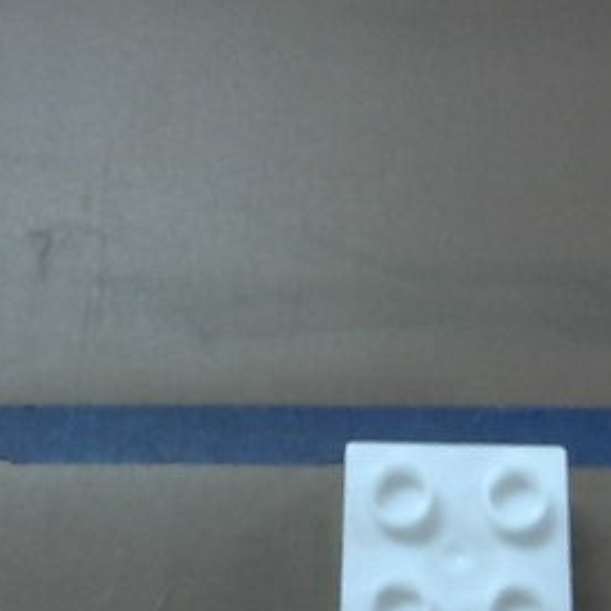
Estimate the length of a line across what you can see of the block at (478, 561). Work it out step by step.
Physical size ≈ 3.2 cm
Opposite edges: (341, 558), (569, 564)
Size in the image = √((569 - 341)² + (564 - 558)²) = 228 px
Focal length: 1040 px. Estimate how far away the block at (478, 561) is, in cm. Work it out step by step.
Depth = focal length · physical size / size in the image = 1040 · 3.2 / 228 = 14.6 cm
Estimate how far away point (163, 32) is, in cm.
19.8
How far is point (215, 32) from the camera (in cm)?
19.7
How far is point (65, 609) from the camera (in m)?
0.164
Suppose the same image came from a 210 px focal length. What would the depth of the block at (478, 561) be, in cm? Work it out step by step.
Depth = focal length · physical size / size in the image = 210 · 3.2 / 228 = 2.9 cm
